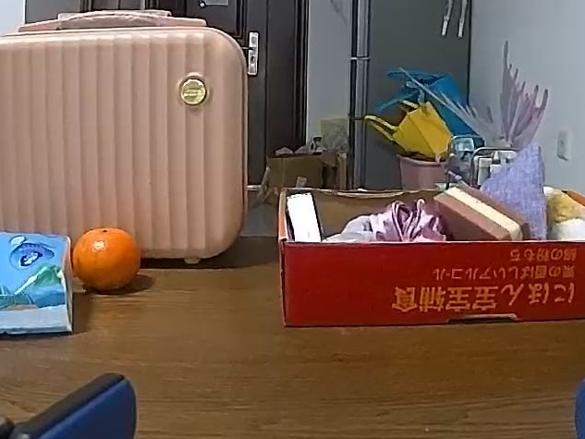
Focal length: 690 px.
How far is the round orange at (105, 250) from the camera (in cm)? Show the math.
Physical span ≈ 5.9 cm
Opposite edges: (105, 227), (105, 292)
Span in pixels = 292 − 227 = 65 px
Distance = focal length × physical span ÷ span in pixels = 690 × 5.9 ÷ 65 = 62.6 cm
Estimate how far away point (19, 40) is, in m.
0.62
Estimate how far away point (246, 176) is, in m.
0.71
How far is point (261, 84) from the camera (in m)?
4.99
